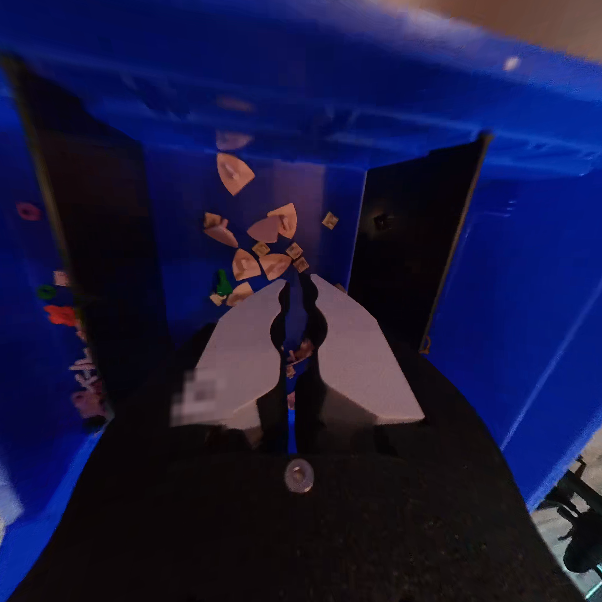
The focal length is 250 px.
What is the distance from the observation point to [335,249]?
0.526 feet

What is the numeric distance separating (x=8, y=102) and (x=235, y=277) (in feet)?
0.33

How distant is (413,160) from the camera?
0.11m

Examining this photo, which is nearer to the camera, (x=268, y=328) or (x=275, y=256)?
(x=268, y=328)

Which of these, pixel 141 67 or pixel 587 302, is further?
pixel 587 302

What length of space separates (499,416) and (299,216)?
0.18 metres

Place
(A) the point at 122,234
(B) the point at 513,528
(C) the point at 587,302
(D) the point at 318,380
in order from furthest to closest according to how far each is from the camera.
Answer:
(C) the point at 587,302
(A) the point at 122,234
(D) the point at 318,380
(B) the point at 513,528

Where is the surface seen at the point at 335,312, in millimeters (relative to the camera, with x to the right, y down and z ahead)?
(14, 4, 100)

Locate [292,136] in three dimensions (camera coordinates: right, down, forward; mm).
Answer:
(-3, -60, 93)

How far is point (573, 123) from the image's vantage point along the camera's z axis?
0.07m

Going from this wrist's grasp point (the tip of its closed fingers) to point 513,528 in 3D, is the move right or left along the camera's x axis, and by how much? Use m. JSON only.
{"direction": "right", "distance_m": 0.040}

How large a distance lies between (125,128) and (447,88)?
104 millimetres

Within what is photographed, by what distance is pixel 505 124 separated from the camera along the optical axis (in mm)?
69

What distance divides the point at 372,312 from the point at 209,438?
0.353 feet

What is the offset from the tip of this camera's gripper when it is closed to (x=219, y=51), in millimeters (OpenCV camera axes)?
(-14, -36, -97)

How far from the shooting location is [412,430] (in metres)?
0.06

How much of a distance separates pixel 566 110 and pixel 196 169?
134 millimetres

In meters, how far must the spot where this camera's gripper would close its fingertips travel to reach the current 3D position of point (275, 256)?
0.02

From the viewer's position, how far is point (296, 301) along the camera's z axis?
0.17 metres

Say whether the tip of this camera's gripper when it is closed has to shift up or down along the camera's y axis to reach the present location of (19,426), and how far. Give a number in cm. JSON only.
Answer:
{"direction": "down", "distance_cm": 7.2}

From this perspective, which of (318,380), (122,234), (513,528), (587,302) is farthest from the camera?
(587,302)

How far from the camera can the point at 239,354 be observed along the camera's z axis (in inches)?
3.20

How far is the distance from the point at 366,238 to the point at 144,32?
4.87 inches

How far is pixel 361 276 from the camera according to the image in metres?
0.15

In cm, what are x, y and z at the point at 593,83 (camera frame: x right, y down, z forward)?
(6.0, -4.4, 5.2)

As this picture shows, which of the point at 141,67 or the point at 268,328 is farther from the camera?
the point at 268,328

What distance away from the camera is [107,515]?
47 millimetres
